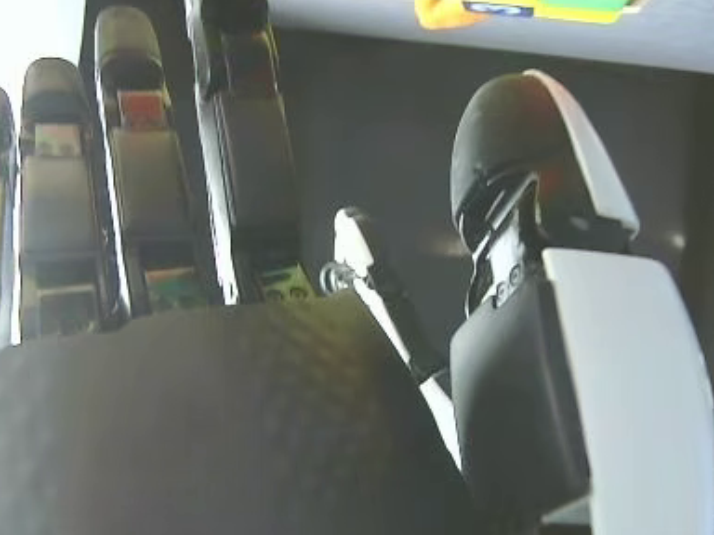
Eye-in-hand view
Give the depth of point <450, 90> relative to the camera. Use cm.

74 centimetres

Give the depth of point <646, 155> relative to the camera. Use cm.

91 centimetres

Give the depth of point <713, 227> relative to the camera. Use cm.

97 centimetres

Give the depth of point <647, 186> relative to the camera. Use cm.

93 centimetres

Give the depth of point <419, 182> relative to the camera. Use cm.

78 centimetres

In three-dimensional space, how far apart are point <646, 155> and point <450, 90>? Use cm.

36 centimetres

